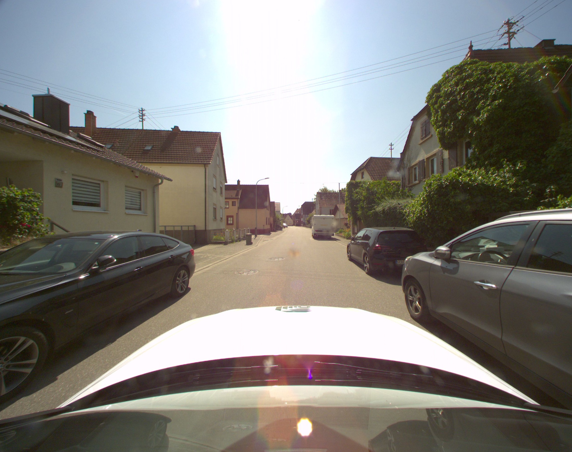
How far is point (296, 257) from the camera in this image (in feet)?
33.1

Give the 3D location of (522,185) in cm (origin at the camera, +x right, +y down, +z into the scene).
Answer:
(633, -106, 583)

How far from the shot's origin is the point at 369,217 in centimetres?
1328

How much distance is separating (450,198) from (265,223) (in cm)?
3288

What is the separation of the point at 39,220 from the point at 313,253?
10.1 m

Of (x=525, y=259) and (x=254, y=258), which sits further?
(x=254, y=258)

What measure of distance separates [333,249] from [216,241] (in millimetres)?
9732

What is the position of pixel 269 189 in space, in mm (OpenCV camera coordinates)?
(-4023, -6644, 41267)

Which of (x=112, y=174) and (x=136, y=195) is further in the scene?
(x=136, y=195)

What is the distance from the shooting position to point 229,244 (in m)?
17.2

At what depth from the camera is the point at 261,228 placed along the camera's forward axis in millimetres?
37352

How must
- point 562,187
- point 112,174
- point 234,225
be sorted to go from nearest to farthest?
1. point 562,187
2. point 112,174
3. point 234,225

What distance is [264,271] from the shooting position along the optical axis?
7.20 m

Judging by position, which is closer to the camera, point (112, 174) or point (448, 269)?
point (448, 269)

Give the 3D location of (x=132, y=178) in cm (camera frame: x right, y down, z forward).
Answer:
(-777, -226, 1059)

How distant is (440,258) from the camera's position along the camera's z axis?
2.83 m

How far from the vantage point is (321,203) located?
5396 cm

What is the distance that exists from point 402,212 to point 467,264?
742cm

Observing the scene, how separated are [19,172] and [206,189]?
1084 centimetres

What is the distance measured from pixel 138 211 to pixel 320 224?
17.0 m

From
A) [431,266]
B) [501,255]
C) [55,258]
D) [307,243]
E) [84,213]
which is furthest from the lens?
[307,243]

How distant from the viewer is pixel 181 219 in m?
17.4

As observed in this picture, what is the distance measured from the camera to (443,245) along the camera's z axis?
2782 millimetres
